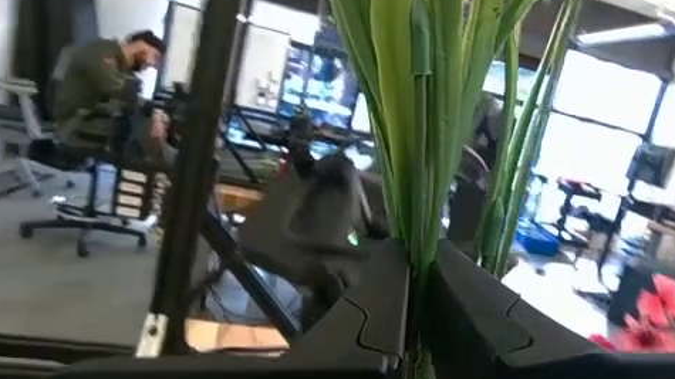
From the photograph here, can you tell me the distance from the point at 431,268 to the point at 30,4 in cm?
447.6

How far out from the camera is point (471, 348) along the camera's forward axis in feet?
0.23

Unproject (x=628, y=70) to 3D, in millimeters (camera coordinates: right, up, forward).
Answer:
(2846, 1168, 4258)

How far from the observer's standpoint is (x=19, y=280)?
7.723ft

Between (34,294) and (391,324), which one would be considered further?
(34,294)

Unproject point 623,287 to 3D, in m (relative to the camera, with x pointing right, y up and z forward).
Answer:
(2.203, -0.759, 3.377)

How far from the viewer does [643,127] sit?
4.20 metres

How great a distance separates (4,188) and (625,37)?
214.97 inches

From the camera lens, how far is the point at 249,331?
2.452 feet

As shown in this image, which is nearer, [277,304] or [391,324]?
[391,324]

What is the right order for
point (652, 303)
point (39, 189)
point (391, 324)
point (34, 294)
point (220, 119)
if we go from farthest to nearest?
1. point (39, 189)
2. point (34, 294)
3. point (220, 119)
4. point (652, 303)
5. point (391, 324)

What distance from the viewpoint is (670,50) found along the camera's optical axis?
162.41 inches

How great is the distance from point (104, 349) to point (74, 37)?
390.1 centimetres

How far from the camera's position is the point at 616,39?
4.28m

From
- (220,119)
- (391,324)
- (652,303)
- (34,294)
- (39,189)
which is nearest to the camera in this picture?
(391,324)

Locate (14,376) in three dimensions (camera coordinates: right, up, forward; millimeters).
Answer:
(-372, -218, 571)

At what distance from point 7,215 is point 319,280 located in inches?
140.07

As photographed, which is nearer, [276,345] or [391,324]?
[391,324]

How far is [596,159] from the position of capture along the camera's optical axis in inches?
175.11

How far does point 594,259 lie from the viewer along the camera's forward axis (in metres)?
4.26

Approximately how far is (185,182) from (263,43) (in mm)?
3886

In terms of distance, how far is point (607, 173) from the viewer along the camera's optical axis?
14.368 feet

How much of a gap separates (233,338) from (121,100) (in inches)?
51.74
